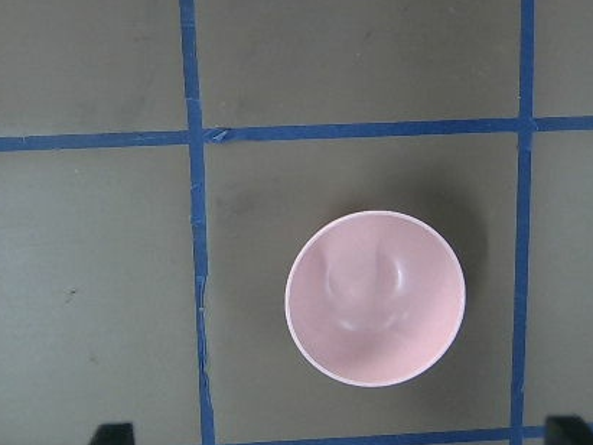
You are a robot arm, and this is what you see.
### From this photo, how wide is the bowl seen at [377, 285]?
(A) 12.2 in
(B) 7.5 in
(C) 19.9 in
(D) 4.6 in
(D) 4.6 in

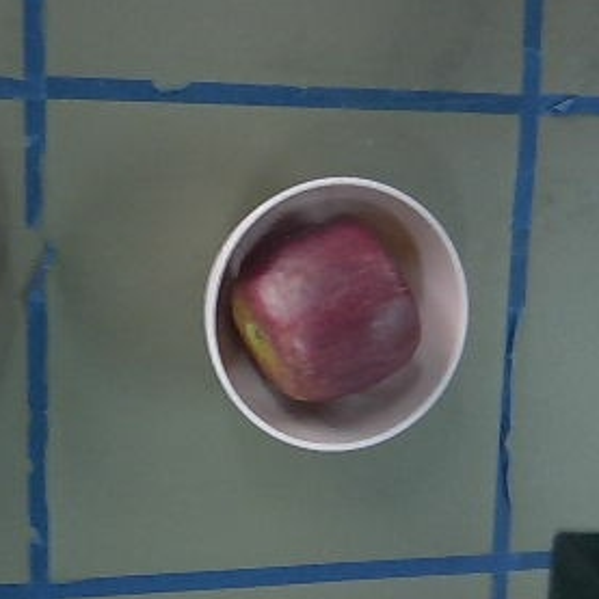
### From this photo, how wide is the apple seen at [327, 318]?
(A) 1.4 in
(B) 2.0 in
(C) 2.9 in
(C) 2.9 in

